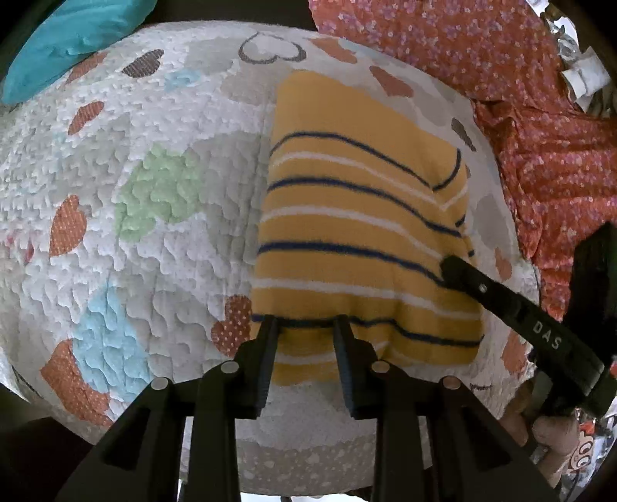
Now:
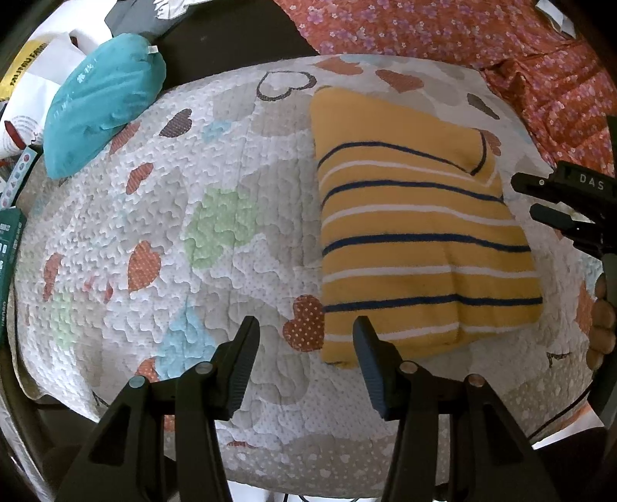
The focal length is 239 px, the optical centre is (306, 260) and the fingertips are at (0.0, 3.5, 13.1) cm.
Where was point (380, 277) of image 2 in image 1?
[315, 292]
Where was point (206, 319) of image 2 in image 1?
[127, 305]
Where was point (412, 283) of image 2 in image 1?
[348, 304]
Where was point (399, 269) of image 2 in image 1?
[336, 286]
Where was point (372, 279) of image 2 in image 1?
[306, 293]
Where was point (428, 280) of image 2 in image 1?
[366, 303]
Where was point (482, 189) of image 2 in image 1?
[440, 214]
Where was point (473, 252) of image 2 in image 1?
[418, 282]
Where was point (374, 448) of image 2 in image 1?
[298, 457]
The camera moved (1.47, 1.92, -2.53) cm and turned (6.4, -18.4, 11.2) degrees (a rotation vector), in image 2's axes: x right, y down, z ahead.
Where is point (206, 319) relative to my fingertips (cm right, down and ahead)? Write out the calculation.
In image 1: (127, 305)
Lens distortion: too large to triangulate
Depth ≈ 19.4 cm
Right of the camera ≈ -8.9 cm
Down from the camera ≈ 5.3 cm
From the fingertips = (right, down, depth) - fingertips = (-8.9, 5.3, 19.4) - (0.0, 3.5, 13.1) = (-8.9, 1.8, 6.3) cm
Between the fingers? no
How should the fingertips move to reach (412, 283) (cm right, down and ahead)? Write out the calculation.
In image 1: (348, 304)
Lens distortion: too large to triangulate
Depth ≈ 14.1 cm
Right of the camera ≈ 6.7 cm
Down from the camera ≈ 1.5 cm
From the fingertips = (right, down, depth) - fingertips = (6.7, 1.5, 14.1) - (0.0, 3.5, 13.1) = (6.7, -2.0, 1.0) cm
Between the fingers? no
